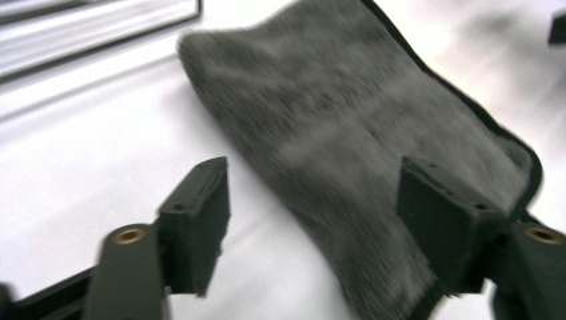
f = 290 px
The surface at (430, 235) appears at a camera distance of 8 cm.
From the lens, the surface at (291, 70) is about 18 cm away.
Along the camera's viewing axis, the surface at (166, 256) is 7 cm out.
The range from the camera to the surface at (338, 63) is 20 cm.
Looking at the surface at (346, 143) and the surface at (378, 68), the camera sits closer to the surface at (346, 143).
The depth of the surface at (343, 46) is 20 cm.
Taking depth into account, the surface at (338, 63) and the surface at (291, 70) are 3 cm apart.
